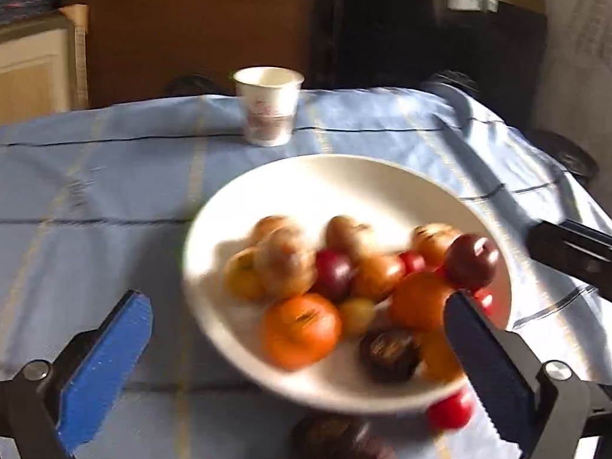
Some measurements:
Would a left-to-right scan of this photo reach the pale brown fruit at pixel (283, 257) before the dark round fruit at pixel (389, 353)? yes
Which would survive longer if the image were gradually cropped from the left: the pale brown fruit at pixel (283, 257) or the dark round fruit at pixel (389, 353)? the dark round fruit
